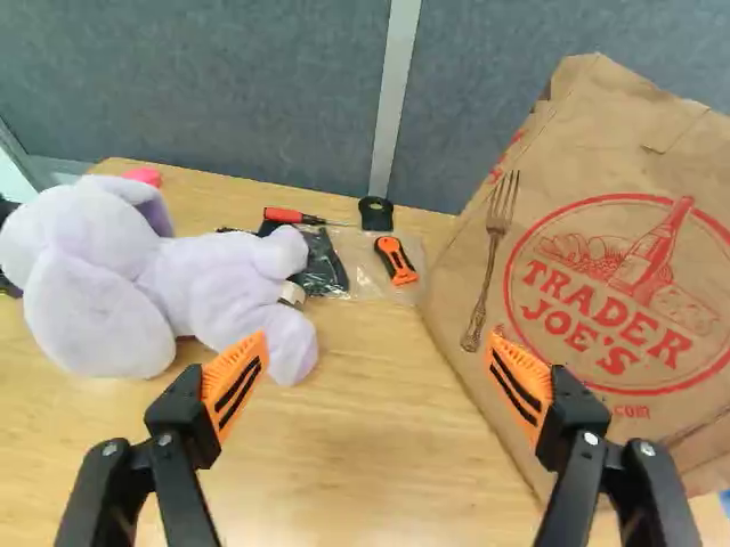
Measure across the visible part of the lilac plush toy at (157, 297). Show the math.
True span ≈ 20.2 cm
Endpoints: (154, 375), (162, 200)
Apparent span = √((162 - 154)² + (375 - 200)²) = 175 px
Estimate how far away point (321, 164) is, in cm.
57.8
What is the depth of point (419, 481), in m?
0.289
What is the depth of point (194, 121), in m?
0.543
